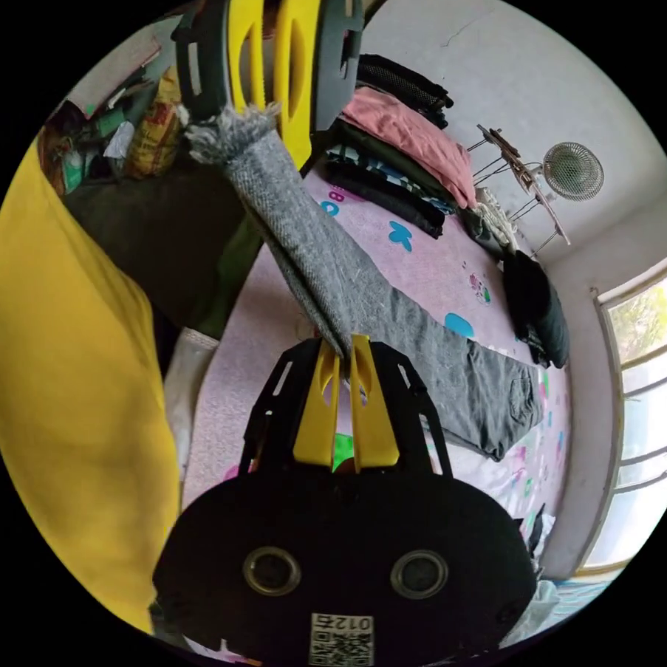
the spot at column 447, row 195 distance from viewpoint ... 41 centimetres.
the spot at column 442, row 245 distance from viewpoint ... 58 centimetres.
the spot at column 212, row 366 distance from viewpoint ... 27 centimetres.
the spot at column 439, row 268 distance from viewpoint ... 53 centimetres.
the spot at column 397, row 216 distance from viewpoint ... 53 centimetres.
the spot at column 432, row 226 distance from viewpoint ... 54 centimetres.
